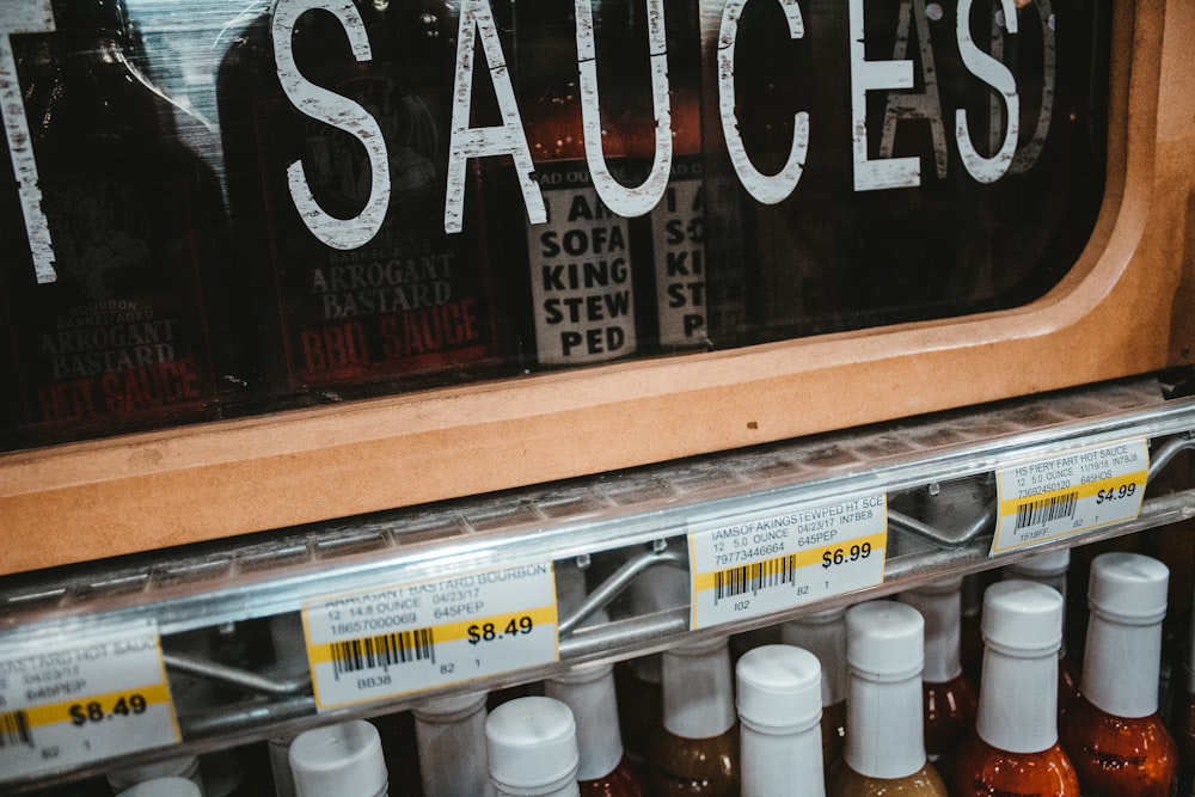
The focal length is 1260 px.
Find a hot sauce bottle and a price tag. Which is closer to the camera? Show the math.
Hot sauce bottle: at (942, 670), depth ~ 46.3 cm
Price tag: at (429, 635), depth ~ 32.0 cm
Depths: 32.0 < 46.3
Closer: price tag
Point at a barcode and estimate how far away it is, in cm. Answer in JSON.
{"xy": [382, 651], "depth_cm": 31.7}
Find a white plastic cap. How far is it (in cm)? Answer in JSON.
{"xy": [779, 688], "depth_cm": 37.4}
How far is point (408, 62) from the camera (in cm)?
35.9
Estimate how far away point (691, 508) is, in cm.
34.7
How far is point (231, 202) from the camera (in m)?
0.349
